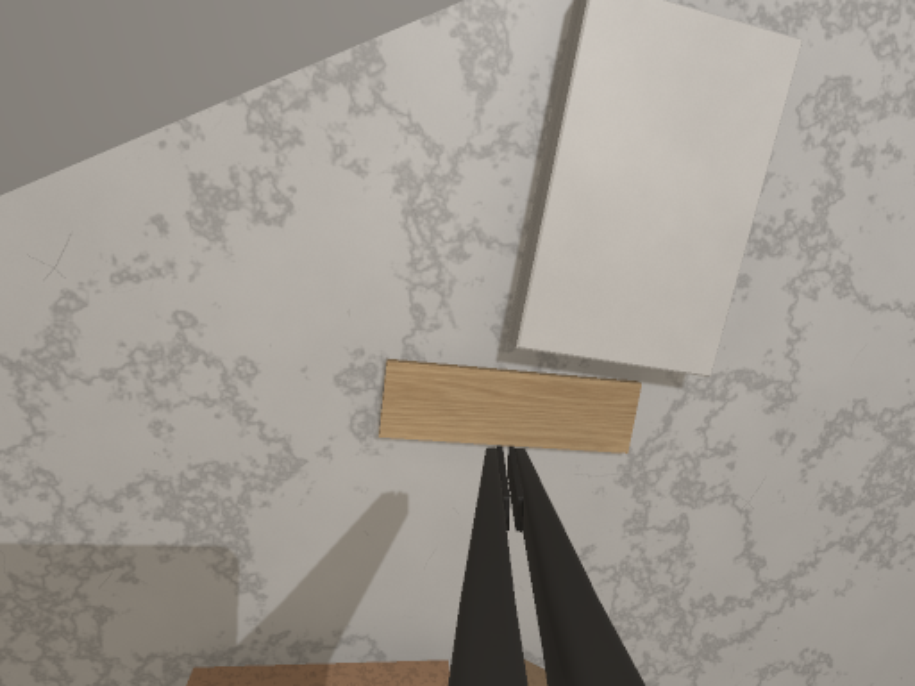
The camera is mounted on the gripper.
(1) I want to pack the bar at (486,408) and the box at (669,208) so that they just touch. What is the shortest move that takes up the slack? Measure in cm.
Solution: 0.9
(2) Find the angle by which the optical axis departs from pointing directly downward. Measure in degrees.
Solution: 15
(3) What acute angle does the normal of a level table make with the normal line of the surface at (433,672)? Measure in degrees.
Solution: 90
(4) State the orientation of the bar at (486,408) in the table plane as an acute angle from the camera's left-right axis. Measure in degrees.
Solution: 7
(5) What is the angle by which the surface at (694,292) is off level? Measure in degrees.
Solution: 0
